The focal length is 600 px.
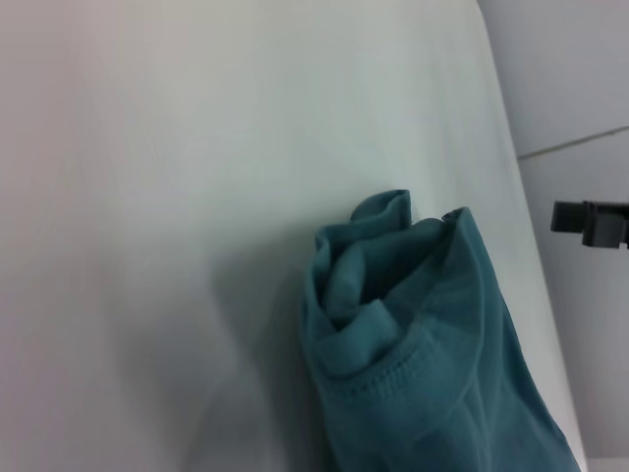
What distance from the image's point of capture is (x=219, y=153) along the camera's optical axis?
24.5 cm

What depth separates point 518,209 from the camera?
27.49 inches

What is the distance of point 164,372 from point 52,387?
0.130 feet

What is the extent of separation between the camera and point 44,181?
0.17m

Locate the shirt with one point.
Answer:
[393,325]

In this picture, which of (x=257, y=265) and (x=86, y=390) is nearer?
(x=86, y=390)

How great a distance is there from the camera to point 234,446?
21.3cm

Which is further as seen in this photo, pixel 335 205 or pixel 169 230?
pixel 335 205

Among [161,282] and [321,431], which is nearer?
[161,282]

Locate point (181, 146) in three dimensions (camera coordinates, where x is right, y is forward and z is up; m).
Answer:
(-0.048, 0.226, 0.035)

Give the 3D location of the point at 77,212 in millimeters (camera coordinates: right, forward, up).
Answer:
(-69, 181, 8)

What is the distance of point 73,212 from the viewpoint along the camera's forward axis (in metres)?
0.18

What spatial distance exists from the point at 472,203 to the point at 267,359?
0.35m

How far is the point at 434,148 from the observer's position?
0.49 meters

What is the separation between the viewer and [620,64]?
2.278 feet

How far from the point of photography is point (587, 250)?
73.3 centimetres

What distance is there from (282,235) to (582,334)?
60.1 centimetres
